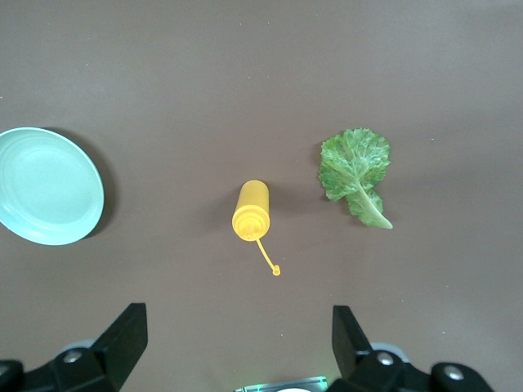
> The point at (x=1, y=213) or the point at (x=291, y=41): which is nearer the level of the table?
the point at (x=291, y=41)
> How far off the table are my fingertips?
about 36.7 cm
